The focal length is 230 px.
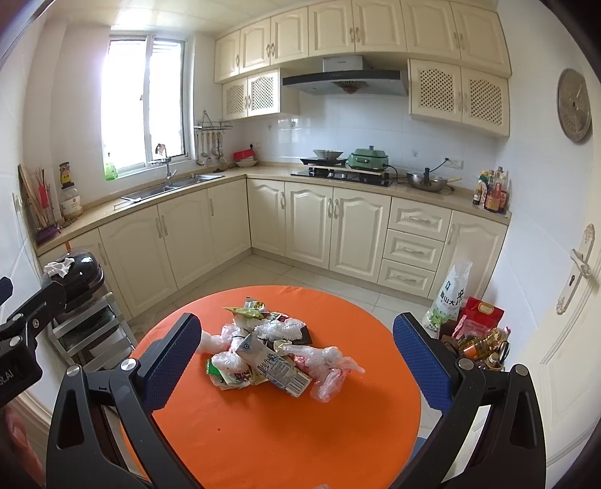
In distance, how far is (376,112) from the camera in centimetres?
158.6

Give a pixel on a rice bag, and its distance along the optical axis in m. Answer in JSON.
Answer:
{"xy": [451, 293], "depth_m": 1.054}

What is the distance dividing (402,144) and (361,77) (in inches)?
26.11

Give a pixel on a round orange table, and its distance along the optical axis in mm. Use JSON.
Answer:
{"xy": [282, 433], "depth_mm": 259}

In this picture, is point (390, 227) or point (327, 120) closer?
point (390, 227)

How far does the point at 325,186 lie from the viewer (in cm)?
153.5

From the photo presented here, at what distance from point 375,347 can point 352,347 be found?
0.046 metres

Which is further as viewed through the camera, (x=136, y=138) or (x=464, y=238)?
(x=136, y=138)

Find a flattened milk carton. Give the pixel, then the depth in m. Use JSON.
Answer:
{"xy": [276, 367], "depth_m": 0.310}

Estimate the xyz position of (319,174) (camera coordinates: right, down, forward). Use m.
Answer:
(0.186, -0.553, 1.686)

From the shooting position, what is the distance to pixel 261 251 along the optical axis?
2.118 meters

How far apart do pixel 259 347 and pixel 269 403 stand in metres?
0.101

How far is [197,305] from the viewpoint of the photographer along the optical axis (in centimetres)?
51.9

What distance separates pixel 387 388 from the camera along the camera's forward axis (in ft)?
1.047

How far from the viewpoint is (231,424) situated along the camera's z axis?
0.267 metres

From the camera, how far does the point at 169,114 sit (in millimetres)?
1740

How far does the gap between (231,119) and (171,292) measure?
1751 millimetres

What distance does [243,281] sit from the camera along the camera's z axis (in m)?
1.775

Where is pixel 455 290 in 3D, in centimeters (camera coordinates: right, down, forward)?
(88.0, 23.2, 103.5)

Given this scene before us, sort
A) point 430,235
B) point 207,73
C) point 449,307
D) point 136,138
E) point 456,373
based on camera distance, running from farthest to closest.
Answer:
point 207,73 > point 136,138 > point 430,235 > point 449,307 > point 456,373

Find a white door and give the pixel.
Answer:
[575,282]
